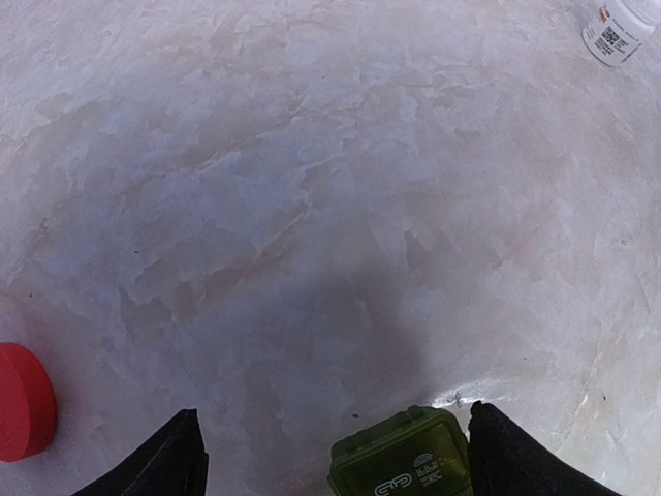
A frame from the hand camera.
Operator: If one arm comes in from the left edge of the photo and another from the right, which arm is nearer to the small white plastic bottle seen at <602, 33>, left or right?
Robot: right
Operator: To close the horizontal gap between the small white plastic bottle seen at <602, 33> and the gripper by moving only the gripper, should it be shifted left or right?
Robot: right
